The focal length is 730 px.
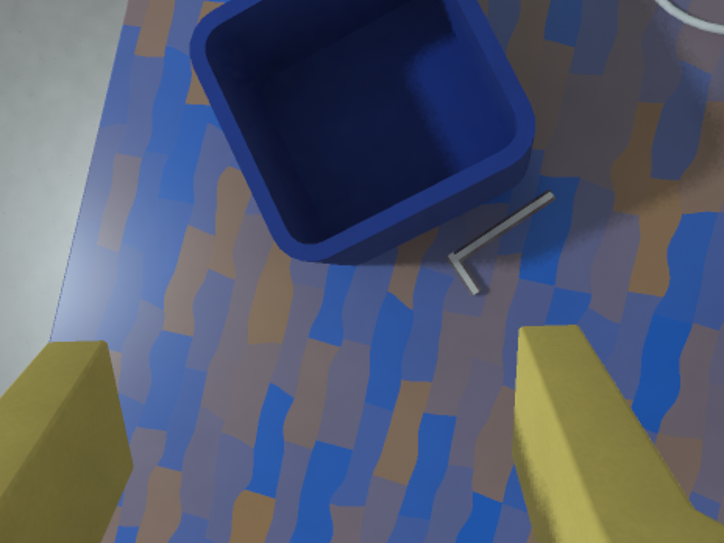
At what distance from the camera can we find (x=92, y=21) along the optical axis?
4.226 feet

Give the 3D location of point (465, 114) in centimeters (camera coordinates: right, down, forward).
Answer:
(5.6, -8.5, 39.1)

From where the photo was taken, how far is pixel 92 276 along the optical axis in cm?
43.6

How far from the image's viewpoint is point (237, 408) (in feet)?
1.369

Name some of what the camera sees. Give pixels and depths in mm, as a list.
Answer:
- bin [365,92]: 402 mm
- hex key [492,236]: 385 mm

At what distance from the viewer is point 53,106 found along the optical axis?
1.300 metres

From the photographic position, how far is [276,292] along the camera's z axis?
0.414 metres

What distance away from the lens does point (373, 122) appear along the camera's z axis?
0.401 metres

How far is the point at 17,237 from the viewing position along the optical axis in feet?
4.298

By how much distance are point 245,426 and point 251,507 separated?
0.149 ft

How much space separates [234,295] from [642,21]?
0.266 m

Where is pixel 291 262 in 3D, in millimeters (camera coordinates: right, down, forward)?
(-40, -5, 412)

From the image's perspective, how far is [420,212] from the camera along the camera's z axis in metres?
0.318

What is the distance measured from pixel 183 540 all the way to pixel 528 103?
30.6 cm

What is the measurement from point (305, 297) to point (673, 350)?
197 millimetres
